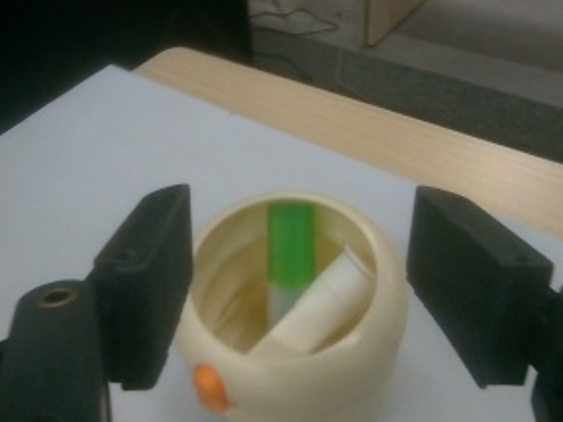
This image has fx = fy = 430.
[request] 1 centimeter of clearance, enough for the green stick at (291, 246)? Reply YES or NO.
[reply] NO.
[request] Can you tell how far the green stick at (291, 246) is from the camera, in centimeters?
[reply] I'd say 20.3 centimeters.
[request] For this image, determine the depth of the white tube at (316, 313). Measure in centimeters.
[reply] It's roughly 18.4 centimeters from the lens.
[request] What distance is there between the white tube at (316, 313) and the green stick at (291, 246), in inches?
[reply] Close to 1.3 inches.
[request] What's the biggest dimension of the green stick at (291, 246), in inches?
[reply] around 1.9 inches
